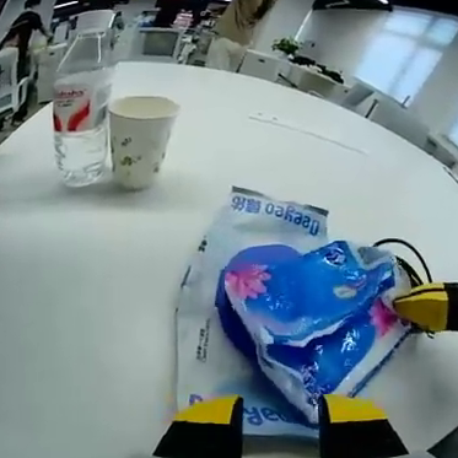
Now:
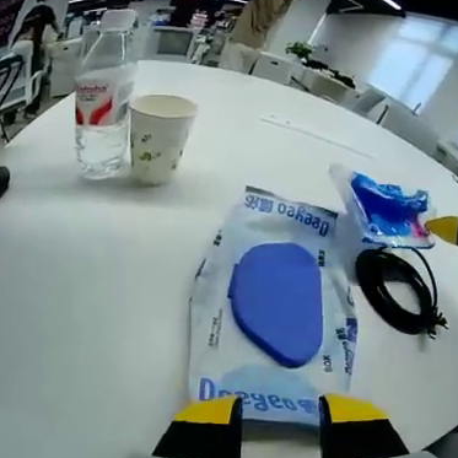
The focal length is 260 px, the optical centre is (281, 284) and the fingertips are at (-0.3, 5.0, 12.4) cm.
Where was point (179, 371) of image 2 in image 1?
[168, 383]
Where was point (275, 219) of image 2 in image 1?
[263, 220]
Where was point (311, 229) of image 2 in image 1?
[301, 228]
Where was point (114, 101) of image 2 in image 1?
[92, 105]
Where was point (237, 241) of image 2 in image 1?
[224, 245]
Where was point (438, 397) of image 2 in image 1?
[437, 399]
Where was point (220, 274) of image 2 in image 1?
[206, 282]
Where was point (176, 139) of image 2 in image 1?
[157, 141]
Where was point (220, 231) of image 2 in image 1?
[205, 236]
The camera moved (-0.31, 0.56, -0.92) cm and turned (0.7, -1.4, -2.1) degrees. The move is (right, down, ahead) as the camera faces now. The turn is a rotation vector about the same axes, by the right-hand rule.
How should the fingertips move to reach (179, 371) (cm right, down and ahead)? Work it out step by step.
Same point in image 1: (168, 383)
Lens distortion: too large to triangulate
Depth ≈ 14.3 cm
Right of the camera ≈ -6.3 cm
Down from the camera ≈ 5.3 cm
From the fingertips = (right, down, depth) - fingertips = (-6.3, 5.3, 14.3) - (-0.3, 5.0, 12.4) = (-6.0, 0.3, 1.9) cm
Between the fingers? no
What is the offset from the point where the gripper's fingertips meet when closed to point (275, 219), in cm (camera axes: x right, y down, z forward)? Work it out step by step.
Same point in image 1: (263, 220)
Lens distortion: small
With the camera's turn undone = (263, 220) rotated by (-0.7, 1.4, 2.1) degrees = (272, 223)
Parallax in y = 223 - 219 = 4 px, too small to triangulate
Depth ≈ 23.8 cm
Right of the camera ≈ -0.6 cm
Down from the camera ≈ -6.1 cm
From the fingertips = (right, down, depth) - fingertips = (-0.6, -6.1, 23.8) - (-0.3, 5.0, 12.4) = (-0.3, -11.1, 11.4) cm
Between the fingers? no
